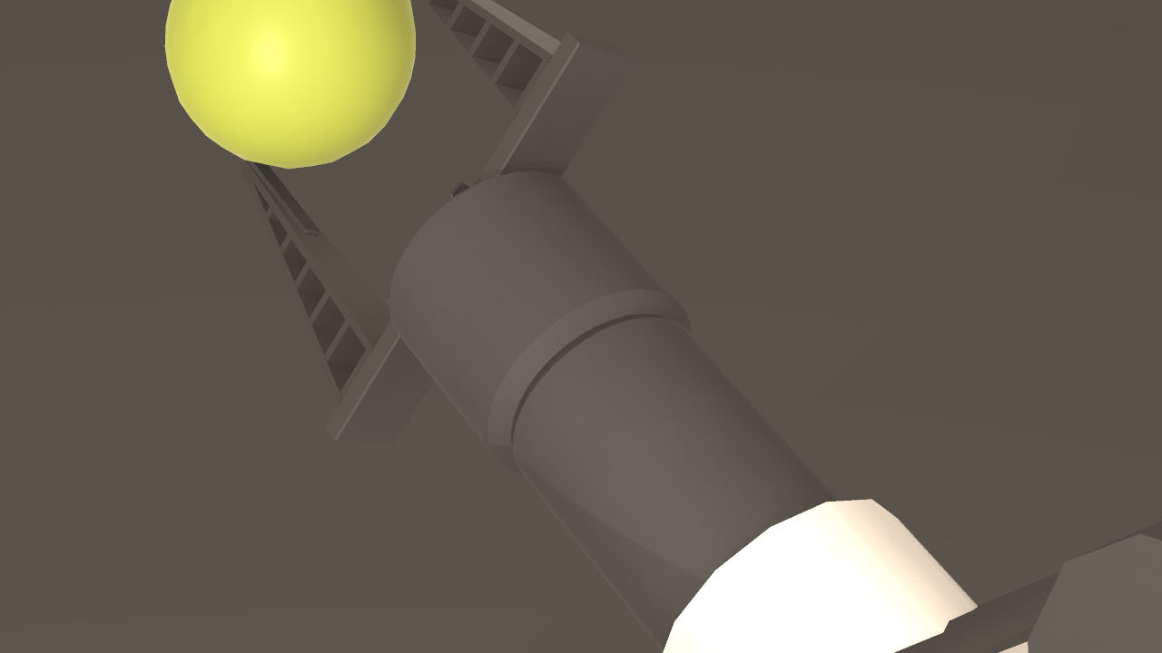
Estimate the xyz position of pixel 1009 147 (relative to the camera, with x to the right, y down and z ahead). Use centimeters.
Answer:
(44.0, -18.4, 247.6)

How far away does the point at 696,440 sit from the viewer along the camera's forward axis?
554 millimetres

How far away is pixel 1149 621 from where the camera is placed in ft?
1.052

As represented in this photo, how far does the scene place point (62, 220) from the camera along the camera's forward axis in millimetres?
2361

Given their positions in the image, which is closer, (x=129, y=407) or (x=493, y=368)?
(x=493, y=368)

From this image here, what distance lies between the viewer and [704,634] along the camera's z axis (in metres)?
0.525

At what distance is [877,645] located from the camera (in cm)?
50.5

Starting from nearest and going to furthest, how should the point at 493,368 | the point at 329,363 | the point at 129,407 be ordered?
the point at 493,368, the point at 329,363, the point at 129,407

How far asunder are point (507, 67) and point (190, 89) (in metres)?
0.103

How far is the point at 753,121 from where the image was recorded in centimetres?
251.2

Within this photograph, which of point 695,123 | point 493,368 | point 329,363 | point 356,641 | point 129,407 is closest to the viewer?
point 493,368

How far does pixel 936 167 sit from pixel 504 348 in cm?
190.9

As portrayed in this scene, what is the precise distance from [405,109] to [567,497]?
1.982 m

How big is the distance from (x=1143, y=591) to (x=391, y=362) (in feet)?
1.137

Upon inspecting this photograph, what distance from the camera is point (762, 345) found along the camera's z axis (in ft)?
7.254

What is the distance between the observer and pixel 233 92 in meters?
0.662

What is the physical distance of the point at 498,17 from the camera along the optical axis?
63.0cm

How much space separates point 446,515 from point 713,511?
1495mm

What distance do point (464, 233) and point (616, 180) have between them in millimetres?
1828

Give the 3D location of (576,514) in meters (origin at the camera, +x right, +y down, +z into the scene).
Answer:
(-0.001, 0.044, 0.568)

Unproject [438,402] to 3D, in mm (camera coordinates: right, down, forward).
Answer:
(-127, 67, 2144)

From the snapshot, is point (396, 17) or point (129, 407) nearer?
point (396, 17)

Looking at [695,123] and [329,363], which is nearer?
[329,363]
